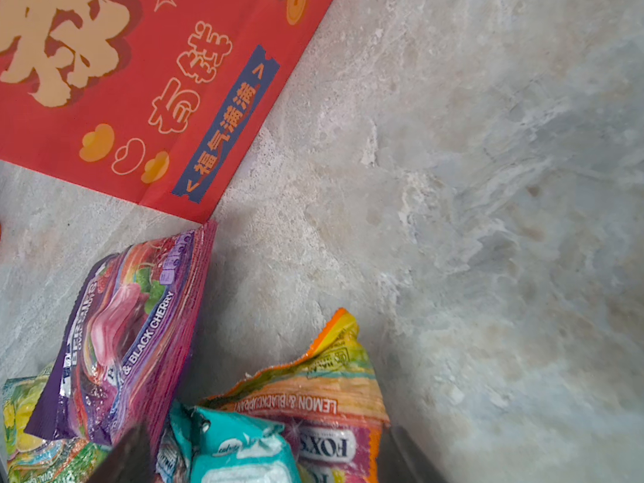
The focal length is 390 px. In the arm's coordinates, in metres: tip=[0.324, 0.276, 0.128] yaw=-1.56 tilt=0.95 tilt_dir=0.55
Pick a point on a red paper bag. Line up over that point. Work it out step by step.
Red paper bag: at (78, 21)
Where the gripper would land: (261, 448)
Offset right in the picture: about -0.081 m
Offset up in the picture: about 0.149 m
Picture right, in the arm's axes = (cos(yaw), sin(yaw)) = (cos(-1.56), sin(-1.56)) = (0.011, -1.000)
Picture up, in the arm's axes = (-sin(yaw), cos(yaw)) = (1.000, 0.011)
Move = offset right * picture right + offset up * picture up = -0.081 * (0.011, -1.000) + 0.149 * (1.000, 0.011) = (0.148, 0.083) m
Target = tip + move = (0.324, 0.276) + (0.148, 0.083) = (0.472, 0.359) m
Distance to move = sqrt(0.148^2 + 0.083^2) = 0.170 m
Lined up before the move (within 0.02 m)? 0.170 >= 0.02, so no
